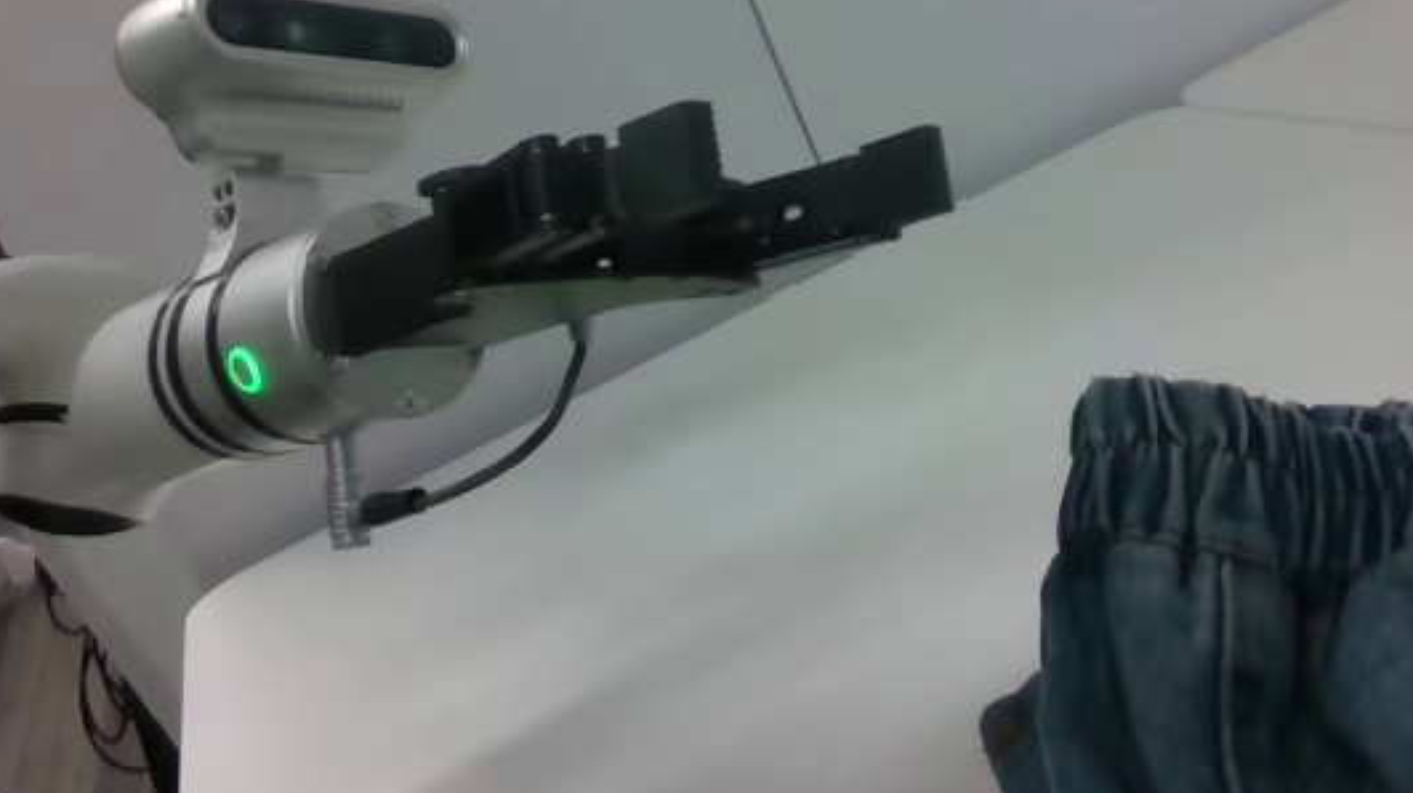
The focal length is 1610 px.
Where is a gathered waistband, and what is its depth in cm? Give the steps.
Pixel: (1180, 464)
Edge pixels: (1287, 570), (1303, 409)
Apparent span = sqrt((1303 - 1287)**2 + (570 - 409)**2) = 162 px
Actual span ~ 3.8 cm
Distance from the camera = focal length * actual span / apparent span = 1610 * 3.8 / 162 = 37.8 cm
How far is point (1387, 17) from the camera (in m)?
0.895
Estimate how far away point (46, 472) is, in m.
0.480
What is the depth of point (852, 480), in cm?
63.8
